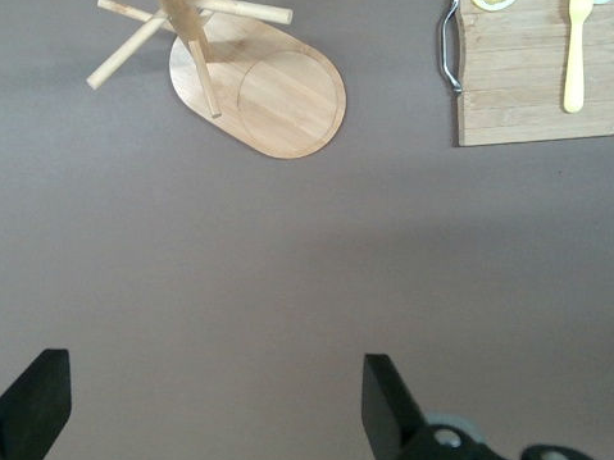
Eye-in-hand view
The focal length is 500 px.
The gripper is lined up with the wooden rod at pixel [237, 8] once it moves 0.1 inches right and 6.8 inches up.
Moving straight along its axis, the tool tip reaches the level of the wooden rod at pixel [237, 8] after 7.3 inches.
